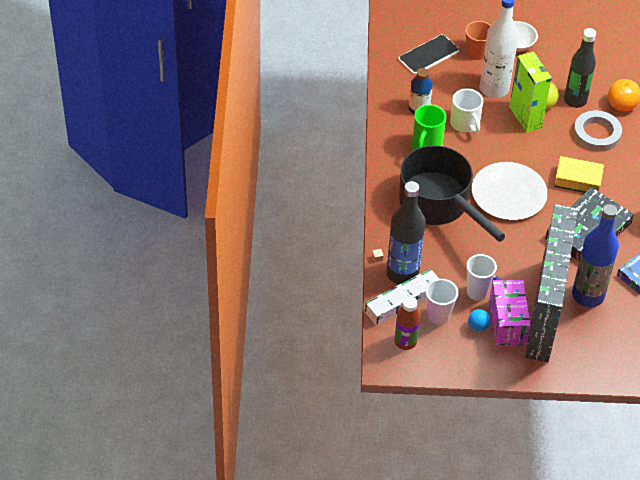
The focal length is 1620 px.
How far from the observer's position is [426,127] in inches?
152.83

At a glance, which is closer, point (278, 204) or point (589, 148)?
point (589, 148)

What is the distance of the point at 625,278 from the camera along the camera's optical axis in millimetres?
3724

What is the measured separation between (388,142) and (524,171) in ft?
1.117

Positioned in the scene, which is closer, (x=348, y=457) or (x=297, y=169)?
(x=348, y=457)

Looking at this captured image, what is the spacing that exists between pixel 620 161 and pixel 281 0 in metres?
1.866

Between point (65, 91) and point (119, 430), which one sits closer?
point (119, 430)

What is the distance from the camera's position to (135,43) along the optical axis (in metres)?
4.388

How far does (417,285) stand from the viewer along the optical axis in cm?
366.6

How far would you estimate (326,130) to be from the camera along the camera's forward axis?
5.133 metres

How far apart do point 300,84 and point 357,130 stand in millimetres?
268

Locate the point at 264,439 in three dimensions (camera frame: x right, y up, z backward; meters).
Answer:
(-0.151, -0.542, -4.413)

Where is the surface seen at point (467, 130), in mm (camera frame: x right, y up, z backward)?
(364, 271, -4010)

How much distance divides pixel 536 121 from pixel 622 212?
0.340m

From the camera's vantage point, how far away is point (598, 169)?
3898 millimetres

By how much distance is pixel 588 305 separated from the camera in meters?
3.682

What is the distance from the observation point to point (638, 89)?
13.239 feet
